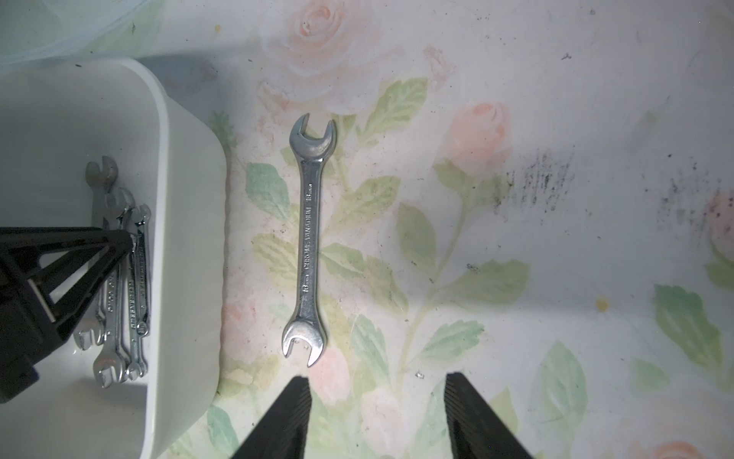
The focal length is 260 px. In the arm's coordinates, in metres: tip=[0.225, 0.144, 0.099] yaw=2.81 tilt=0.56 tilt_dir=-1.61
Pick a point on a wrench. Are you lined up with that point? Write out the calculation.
Wrench: pixel (312, 150)
Where the gripper would land: (392, 321)
Gap right in the picture ≈ -0.061 m
Gap up in the picture ≈ 0.119 m
Picture right, in the arm's axes = (cos(yaw), sin(yaw)) = (cos(2.81), sin(2.81)) = (-0.946, 0.326)
Picture up, in the arm's axes = (-sin(yaw), cos(yaw)) = (-0.326, -0.946)
Move = gap right × picture right + gap up × picture up = -0.061 × (-0.946, 0.326) + 0.119 × (-0.326, -0.946) = (0.019, -0.132) m
Goal = tip + move = (0.225, 0.144) + (0.019, -0.132) = (0.244, 0.012) m
Length of the move = √(0.019² + (-0.132)²) = 0.133 m
Lined up (within 0.02 m)? 0.133 ≥ 0.02, so no
